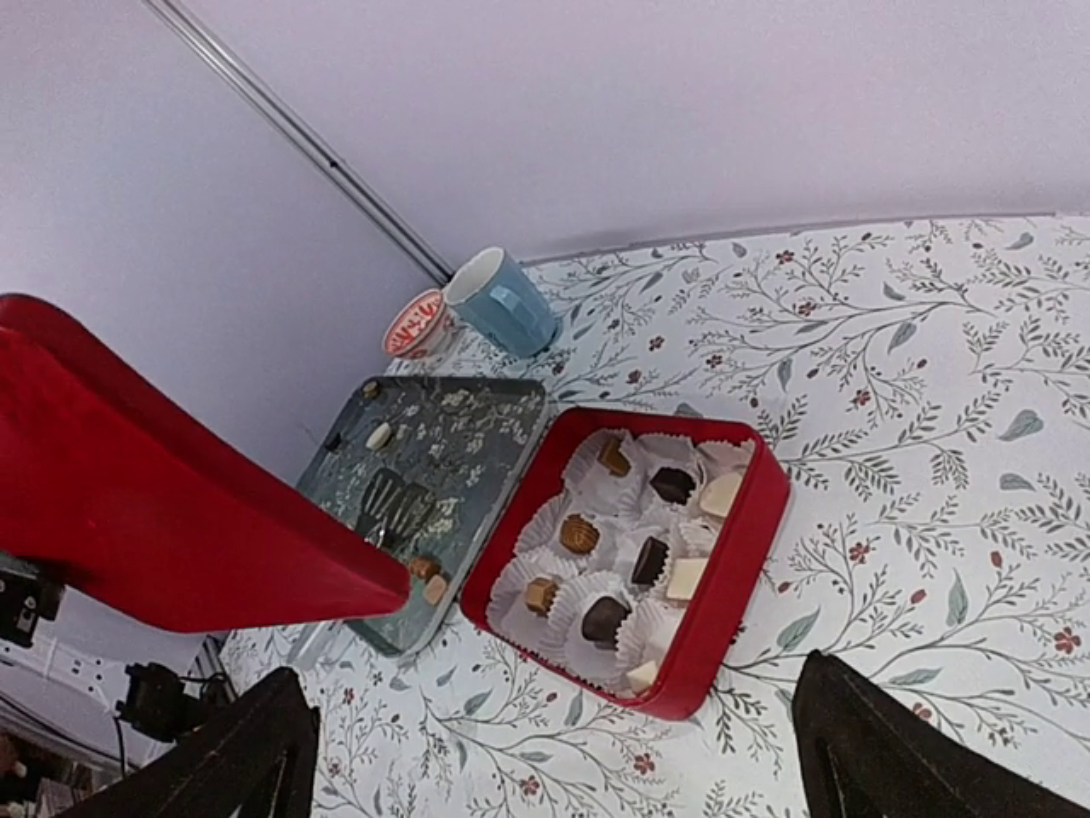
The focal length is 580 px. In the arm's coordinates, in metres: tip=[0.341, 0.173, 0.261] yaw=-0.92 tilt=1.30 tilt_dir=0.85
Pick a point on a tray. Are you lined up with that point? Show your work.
Tray: at (690, 665)
Going straight down, the gripper lands at: (831, 780)
Offset right in the image ~ -0.057 m
Offset up in the image ~ 0.079 m
Image right, in the arm's axes = (cos(yaw), sin(yaw)) = (cos(-0.92), sin(-0.92)) = (0.606, -0.796)
Image up, in the arm's axes = (-sin(yaw), cos(yaw)) = (0.796, 0.606)
Move = offset right * image right + offset up * image up = -0.057 * (0.606, -0.796) + 0.079 * (0.796, 0.606) = (0.028, 0.093) m
Goal = tip + move = (0.341, 0.173) + (0.028, 0.093) = (0.369, 0.266) m
Length of the move = sqrt(0.028**2 + 0.093**2) = 0.097 m
Lined up (within 0.02 m)? 0.097 >= 0.02, so no
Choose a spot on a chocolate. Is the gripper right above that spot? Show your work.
Chocolate: at (603, 617)
Going straight down, the gripper lands at: (831, 780)
Offset right in the image ~ -0.119 m
Offset up in the image ~ 0.134 m
Image right, in the arm's axes = (cos(yaw), sin(yaw)) = (cos(-0.92), sin(-0.92)) = (0.606, -0.796)
Image up, in the arm's axes = (-sin(yaw), cos(yaw)) = (0.796, 0.606)
Move = offset right * image right + offset up * image up = -0.119 * (0.606, -0.796) + 0.134 * (0.796, 0.606) = (0.035, 0.176) m
Goal = tip + move = (0.341, 0.173) + (0.035, 0.176) = (0.376, 0.349) m
Length of the move = sqrt(0.035**2 + 0.176**2) = 0.179 m
Lined up (within 0.02 m)? 0.179 >= 0.02, so no
